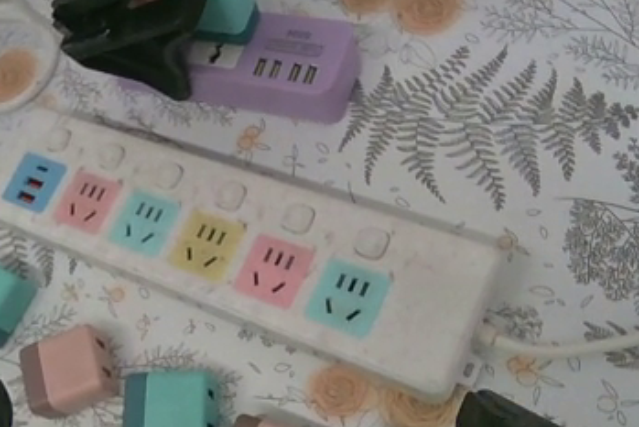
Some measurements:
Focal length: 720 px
Using column numbers that increase to the right, is the column of the teal USB plug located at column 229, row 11 the smaller number compared with the white power strip? Answer in JSON.
Answer: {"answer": "yes"}
Imagine showing someone this image flipped left-to-right; which object would they see farther left, the white power strip or the teal USB plug? Answer in JSON.
Answer: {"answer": "the white power strip"}
